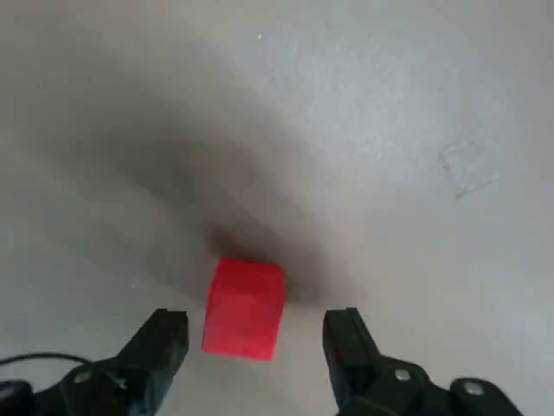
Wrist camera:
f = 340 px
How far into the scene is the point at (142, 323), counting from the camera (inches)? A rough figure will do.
8 in
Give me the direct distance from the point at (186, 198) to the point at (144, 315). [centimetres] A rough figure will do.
7 cm
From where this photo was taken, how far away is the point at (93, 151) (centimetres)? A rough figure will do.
16 cm
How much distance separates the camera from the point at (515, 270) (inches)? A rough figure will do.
7 in
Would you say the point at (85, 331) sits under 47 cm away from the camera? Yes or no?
yes
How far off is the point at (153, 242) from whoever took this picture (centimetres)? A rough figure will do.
18 cm
